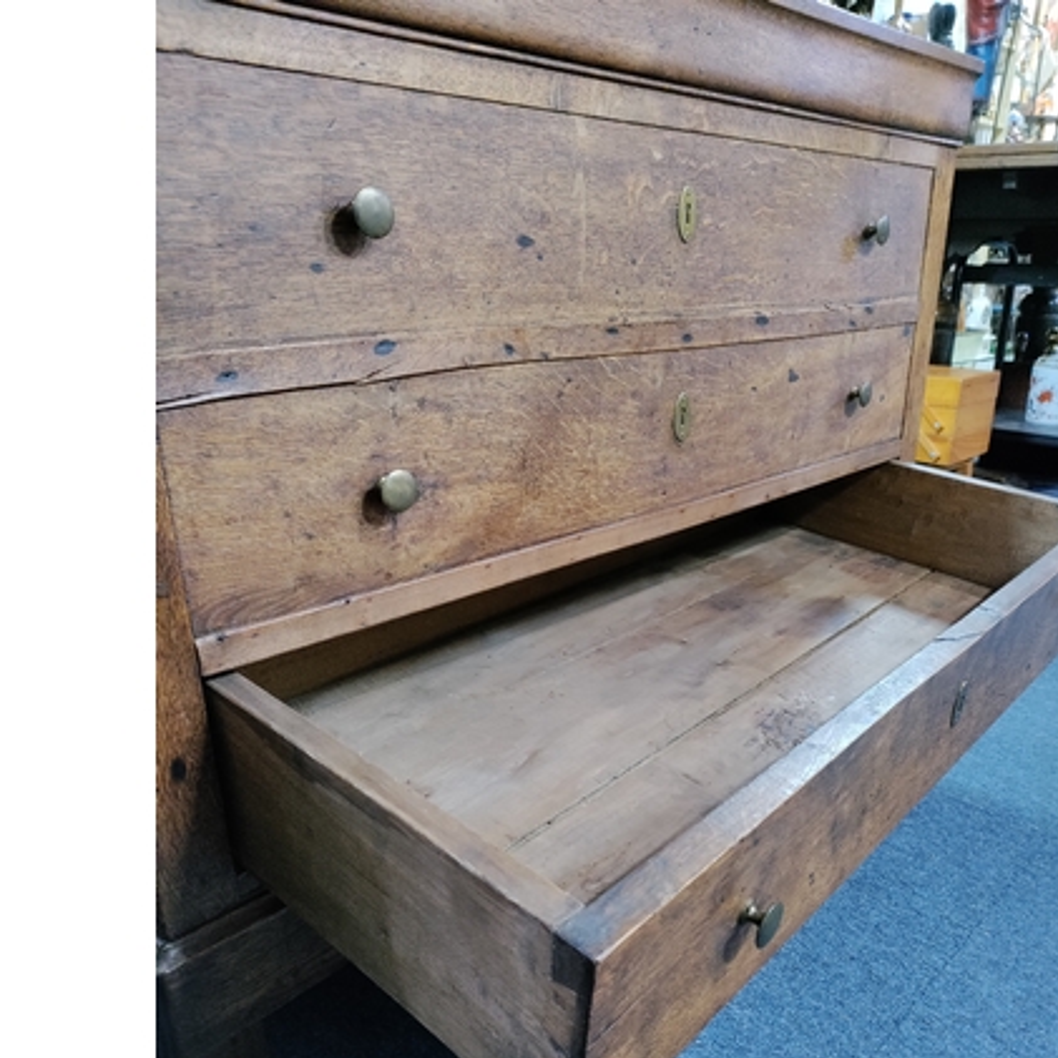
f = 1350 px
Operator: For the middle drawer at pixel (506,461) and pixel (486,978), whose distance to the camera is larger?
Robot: middle drawer at pixel (506,461)
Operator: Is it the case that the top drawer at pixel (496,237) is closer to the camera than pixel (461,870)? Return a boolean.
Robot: false
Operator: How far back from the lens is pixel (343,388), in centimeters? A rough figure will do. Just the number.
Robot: 132
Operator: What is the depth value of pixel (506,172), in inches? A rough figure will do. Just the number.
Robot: 54
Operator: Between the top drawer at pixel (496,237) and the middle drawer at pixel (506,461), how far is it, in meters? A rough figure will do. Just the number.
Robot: 0.24
